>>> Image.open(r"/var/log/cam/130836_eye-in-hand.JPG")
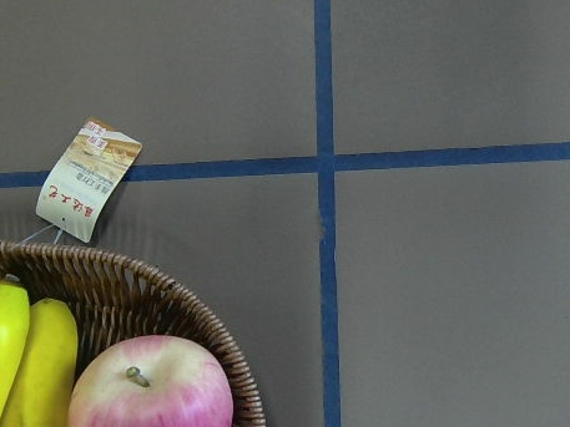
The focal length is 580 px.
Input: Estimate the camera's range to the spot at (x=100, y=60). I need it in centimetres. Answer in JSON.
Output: {"estimate_cm": 38.3}
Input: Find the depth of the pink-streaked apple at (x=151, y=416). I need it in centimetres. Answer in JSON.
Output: {"estimate_cm": 27.0}
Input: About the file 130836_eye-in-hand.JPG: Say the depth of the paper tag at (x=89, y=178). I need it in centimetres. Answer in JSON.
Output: {"estimate_cm": 36.8}
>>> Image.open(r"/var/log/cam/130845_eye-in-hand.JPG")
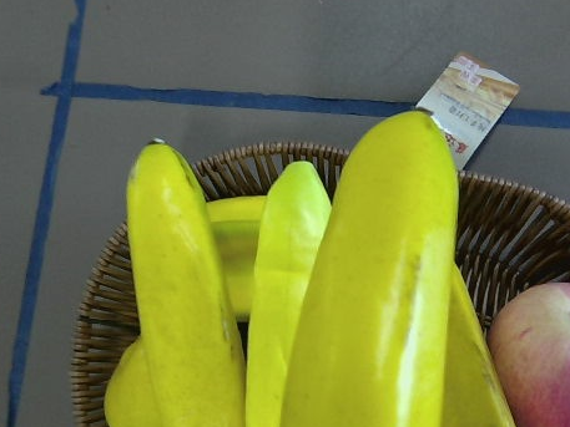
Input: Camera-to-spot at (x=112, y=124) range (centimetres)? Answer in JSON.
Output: {"estimate_cm": 40.9}
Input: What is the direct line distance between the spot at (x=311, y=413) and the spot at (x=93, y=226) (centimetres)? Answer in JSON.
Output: {"estimate_cm": 30.4}
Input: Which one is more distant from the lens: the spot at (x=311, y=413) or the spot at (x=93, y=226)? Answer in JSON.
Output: {"estimate": "spot at (x=93, y=226)"}
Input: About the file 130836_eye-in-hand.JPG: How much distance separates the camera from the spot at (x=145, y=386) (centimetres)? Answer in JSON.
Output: {"estimate_cm": 28.1}
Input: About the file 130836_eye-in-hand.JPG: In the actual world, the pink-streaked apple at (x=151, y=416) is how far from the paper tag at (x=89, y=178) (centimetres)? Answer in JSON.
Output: {"estimate_cm": 16.5}
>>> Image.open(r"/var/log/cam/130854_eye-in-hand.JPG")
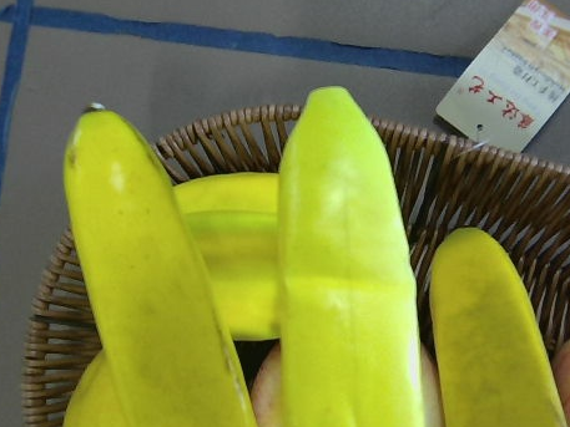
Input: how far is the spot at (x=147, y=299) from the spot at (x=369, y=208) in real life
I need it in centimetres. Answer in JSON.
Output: {"estimate_cm": 8.1}
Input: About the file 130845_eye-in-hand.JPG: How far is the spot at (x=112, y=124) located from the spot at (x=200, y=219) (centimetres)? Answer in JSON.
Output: {"estimate_cm": 20.1}
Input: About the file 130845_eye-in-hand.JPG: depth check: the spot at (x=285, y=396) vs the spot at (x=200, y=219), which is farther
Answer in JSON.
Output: {"estimate": "spot at (x=200, y=219)"}
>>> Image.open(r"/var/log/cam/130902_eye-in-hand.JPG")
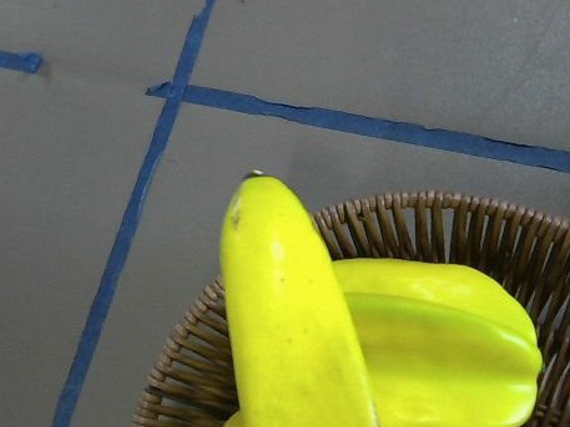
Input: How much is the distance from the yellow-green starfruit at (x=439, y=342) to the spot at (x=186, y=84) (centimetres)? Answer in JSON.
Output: {"estimate_cm": 20.0}
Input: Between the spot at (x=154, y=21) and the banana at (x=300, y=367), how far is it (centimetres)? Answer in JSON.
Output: {"estimate_cm": 24.5}
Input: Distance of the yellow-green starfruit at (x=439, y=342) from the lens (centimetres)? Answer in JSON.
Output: {"estimate_cm": 18.7}
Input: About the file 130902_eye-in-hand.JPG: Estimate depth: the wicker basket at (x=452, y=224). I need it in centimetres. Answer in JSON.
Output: {"estimate_cm": 22.9}
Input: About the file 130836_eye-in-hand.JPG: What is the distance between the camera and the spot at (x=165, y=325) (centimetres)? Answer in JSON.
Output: {"estimate_cm": 34.9}
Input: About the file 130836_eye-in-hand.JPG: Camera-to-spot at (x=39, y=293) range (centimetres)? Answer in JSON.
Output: {"estimate_cm": 36.4}
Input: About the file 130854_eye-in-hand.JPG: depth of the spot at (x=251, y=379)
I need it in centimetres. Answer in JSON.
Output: {"estimate_cm": 20.8}
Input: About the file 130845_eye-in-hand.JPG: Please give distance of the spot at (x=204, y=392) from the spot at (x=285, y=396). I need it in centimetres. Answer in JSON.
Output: {"estimate_cm": 8.6}
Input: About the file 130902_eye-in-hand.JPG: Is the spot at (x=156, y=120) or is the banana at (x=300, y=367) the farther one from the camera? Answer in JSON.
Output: {"estimate": "spot at (x=156, y=120)"}
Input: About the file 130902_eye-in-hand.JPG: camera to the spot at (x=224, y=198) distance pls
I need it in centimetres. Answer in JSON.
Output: {"estimate_cm": 29.2}
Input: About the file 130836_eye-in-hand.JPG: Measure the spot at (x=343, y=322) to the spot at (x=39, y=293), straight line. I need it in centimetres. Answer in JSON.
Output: {"estimate_cm": 19.1}
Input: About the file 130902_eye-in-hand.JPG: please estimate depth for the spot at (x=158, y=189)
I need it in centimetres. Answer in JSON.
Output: {"estimate_cm": 30.3}
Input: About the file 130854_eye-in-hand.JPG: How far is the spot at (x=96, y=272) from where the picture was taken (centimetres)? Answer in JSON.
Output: {"estimate_cm": 17.6}
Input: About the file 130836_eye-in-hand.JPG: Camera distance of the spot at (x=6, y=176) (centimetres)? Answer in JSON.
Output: {"estimate_cm": 38.7}
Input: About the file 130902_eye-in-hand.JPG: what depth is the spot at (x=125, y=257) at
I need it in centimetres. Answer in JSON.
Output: {"estimate_cm": 29.7}
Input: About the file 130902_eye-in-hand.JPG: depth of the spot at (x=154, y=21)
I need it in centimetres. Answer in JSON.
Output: {"estimate_cm": 33.1}
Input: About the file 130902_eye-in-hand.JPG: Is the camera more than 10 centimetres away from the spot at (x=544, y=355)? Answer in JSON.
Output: {"estimate": true}
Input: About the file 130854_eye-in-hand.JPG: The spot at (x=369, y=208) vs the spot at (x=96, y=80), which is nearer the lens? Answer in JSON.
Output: {"estimate": "spot at (x=369, y=208)"}
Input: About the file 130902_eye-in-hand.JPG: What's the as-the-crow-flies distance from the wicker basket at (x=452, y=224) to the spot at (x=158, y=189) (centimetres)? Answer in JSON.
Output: {"estimate_cm": 15.3}
